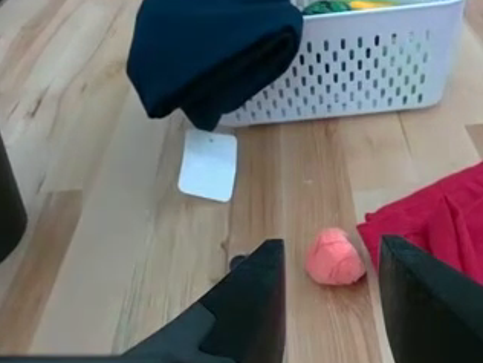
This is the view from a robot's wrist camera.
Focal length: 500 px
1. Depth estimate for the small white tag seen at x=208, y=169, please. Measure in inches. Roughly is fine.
13
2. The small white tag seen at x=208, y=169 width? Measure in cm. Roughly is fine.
3
